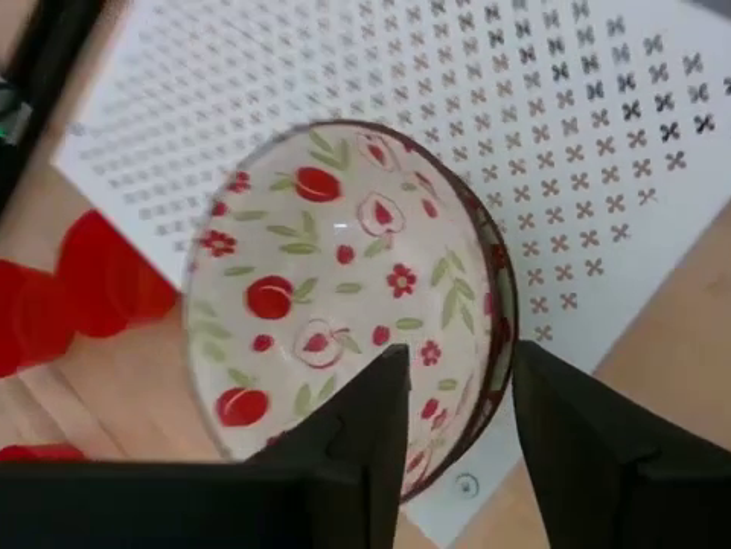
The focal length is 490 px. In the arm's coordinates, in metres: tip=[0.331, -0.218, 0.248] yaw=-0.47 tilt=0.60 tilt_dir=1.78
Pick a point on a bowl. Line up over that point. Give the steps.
Bowl: at (331, 185)
Spot straight below the gripper: (530, 343)
Gap right in the image: about -0.062 m
Gap up in the image: about 0.058 m
Image right, in the arm's axes = (cos(yaw), sin(yaw)) = (cos(-0.47), sin(-0.47)) = (0.892, -0.453)
Image up, in the arm's axes = (-sin(yaw), cos(yaw)) = (0.453, 0.892)
Move = gap right * image right + gap up * image up = -0.062 * (0.892, -0.453) + 0.058 * (0.453, 0.892) = (-0.029, 0.080) m
Target = tip + move = (0.331, -0.218) + (-0.029, 0.080) = (0.302, -0.138) m
Length of the move = sqrt((-0.029)^2 + 0.080^2) = 0.085 m
Lined up before moving (within 0.02 m)? 0.085 >= 0.02, so no
